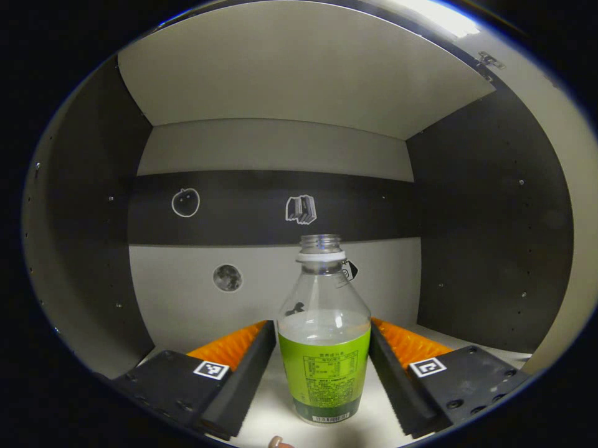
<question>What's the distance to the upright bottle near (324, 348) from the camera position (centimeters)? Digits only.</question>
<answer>9.2</answer>
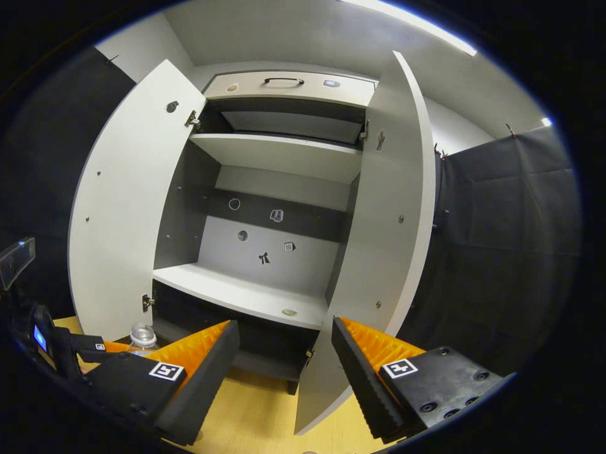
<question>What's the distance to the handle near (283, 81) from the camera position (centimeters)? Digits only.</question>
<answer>44.8</answer>
